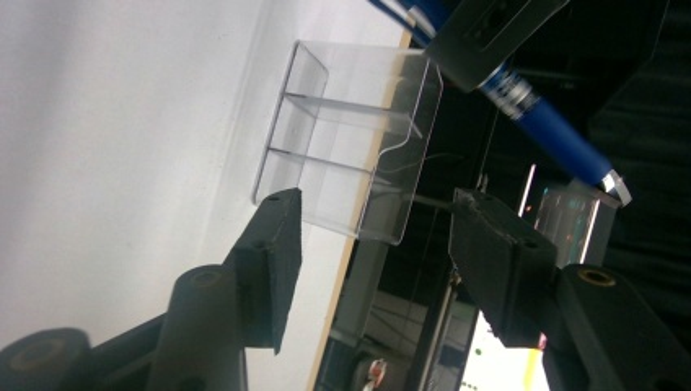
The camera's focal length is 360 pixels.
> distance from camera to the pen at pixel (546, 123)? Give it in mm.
approximately 129 millimetres
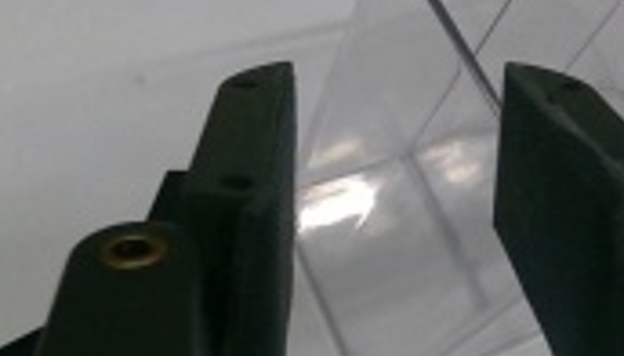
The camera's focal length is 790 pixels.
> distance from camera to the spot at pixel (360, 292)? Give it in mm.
approximately 180 millimetres
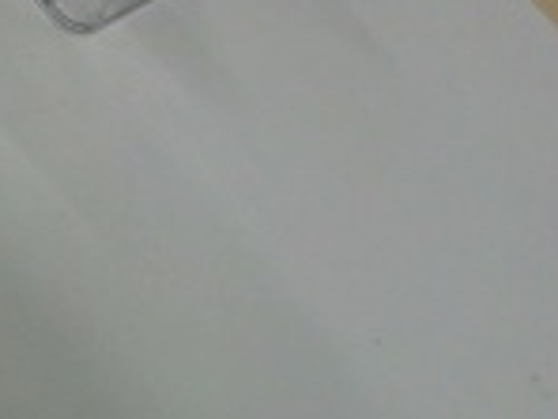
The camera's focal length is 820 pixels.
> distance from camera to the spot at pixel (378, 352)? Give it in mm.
approximately 232 millimetres
